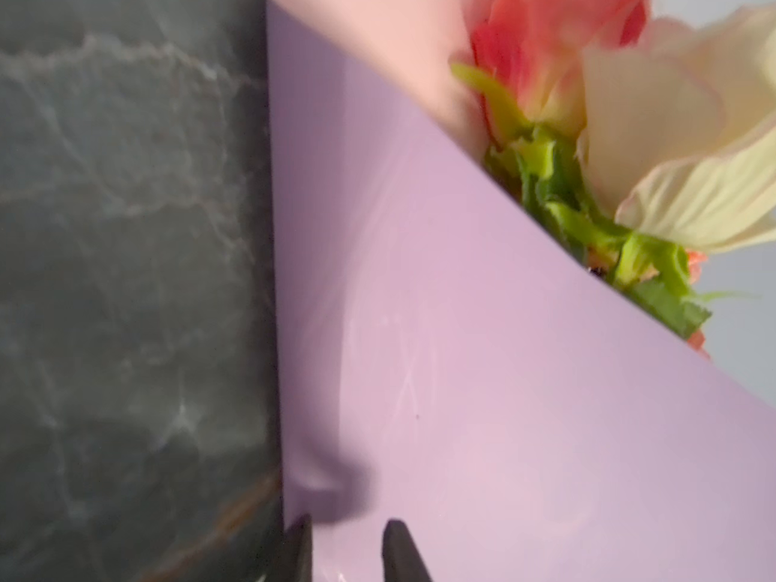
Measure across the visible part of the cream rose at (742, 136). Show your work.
Actual span ~ 5.6 cm
Opposite edges: (737, 11), (747, 245)
Apparent span = sqrt((747 - 737)**2 + (245 - 11)**2) = 234 px
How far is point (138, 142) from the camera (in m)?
0.068
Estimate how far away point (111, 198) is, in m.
0.066
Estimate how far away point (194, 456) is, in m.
0.079
